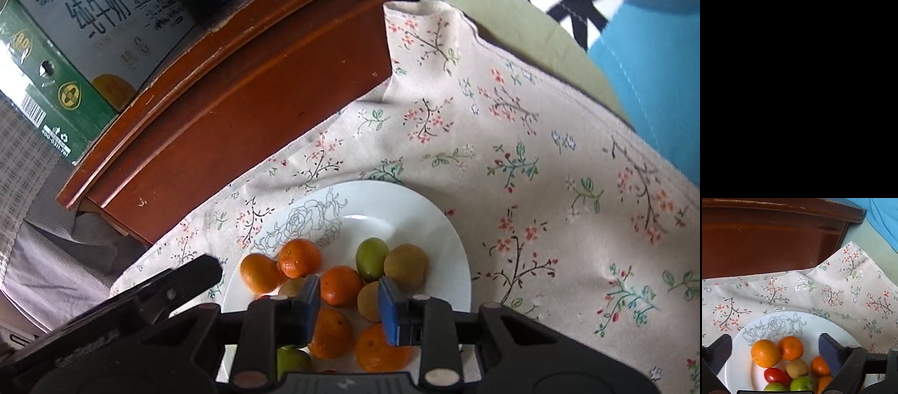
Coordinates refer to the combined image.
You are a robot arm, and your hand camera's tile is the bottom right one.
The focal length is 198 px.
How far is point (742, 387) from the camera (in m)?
0.189
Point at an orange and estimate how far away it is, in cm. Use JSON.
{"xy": [765, 353], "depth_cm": 20.7}
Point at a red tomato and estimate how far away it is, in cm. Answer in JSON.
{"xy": [777, 375], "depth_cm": 20.1}
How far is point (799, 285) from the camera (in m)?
0.359
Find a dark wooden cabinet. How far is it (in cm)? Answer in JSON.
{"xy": [712, 234], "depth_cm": 25.4}
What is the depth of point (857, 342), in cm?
29.3
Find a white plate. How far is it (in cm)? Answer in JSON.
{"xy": [802, 327], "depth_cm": 28.4}
